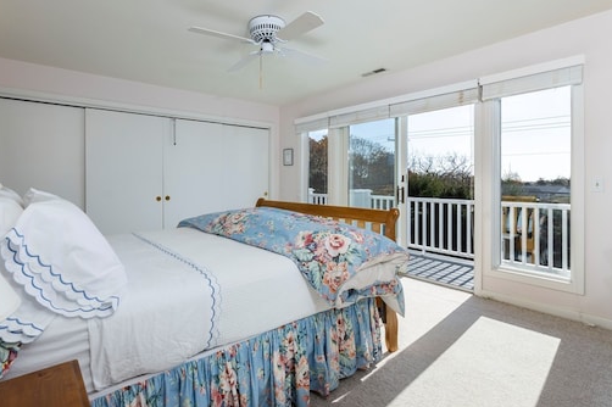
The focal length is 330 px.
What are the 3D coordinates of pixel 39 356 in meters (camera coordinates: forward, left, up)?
(1.01, 0.84, -0.48)

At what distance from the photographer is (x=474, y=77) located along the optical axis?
324cm

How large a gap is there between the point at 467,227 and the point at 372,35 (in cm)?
303

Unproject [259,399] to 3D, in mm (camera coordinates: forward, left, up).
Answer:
(1591, 226, -899)

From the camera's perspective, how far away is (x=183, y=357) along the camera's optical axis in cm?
128

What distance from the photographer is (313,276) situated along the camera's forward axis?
172cm

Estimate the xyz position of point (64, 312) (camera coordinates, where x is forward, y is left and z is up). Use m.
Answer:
(1.04, 0.79, -0.35)

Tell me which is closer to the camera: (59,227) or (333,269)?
(59,227)

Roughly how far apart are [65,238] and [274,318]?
95 centimetres

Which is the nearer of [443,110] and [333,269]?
[333,269]

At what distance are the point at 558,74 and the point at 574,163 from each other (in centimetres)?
72

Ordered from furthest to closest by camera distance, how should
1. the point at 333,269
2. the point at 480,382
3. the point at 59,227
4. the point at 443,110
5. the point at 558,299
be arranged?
the point at 443,110, the point at 558,299, the point at 480,382, the point at 333,269, the point at 59,227

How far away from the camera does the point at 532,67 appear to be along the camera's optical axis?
2.85 meters

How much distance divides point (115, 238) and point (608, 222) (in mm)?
3639

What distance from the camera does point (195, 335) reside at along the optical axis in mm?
1301

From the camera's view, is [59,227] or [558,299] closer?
[59,227]

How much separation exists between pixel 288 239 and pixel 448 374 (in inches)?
47.8

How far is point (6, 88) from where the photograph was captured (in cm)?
297

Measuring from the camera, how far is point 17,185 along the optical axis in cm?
315

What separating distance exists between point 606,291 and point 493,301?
0.79 meters

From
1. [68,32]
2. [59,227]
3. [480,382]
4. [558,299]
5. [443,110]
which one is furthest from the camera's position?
[443,110]

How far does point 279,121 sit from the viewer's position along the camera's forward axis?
535 centimetres

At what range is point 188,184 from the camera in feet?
14.4
